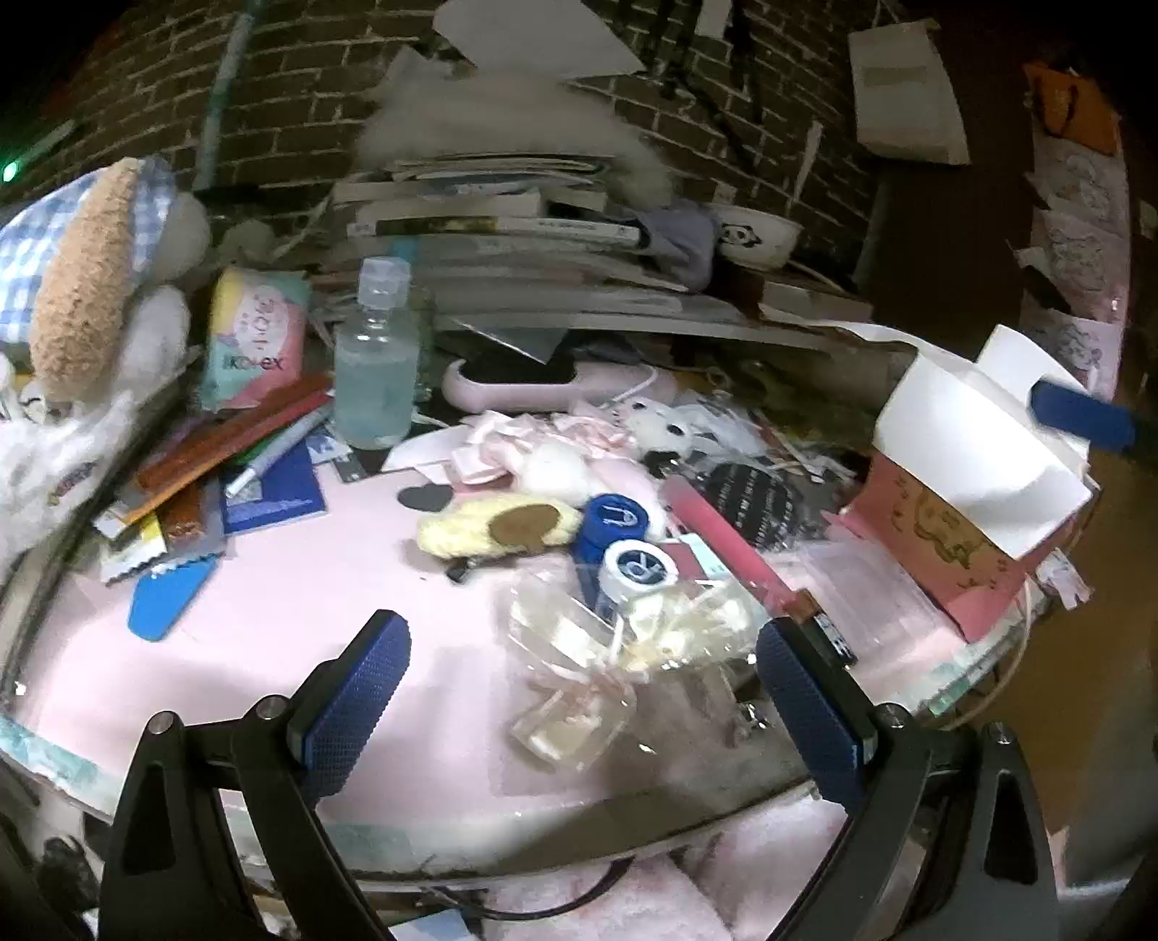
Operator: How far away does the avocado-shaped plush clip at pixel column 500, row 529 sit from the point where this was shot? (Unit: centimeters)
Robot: About 16.9 cm
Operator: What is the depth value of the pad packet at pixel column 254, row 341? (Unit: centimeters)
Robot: About 20.9 cm
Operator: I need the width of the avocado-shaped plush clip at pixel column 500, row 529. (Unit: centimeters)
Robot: About 2.5 cm
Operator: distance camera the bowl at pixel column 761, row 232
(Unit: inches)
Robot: About 14.4 in
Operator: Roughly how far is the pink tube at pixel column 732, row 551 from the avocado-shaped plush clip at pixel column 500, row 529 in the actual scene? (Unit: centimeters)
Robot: About 11.7 cm
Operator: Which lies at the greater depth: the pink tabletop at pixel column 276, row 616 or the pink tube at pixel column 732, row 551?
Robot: The pink tube
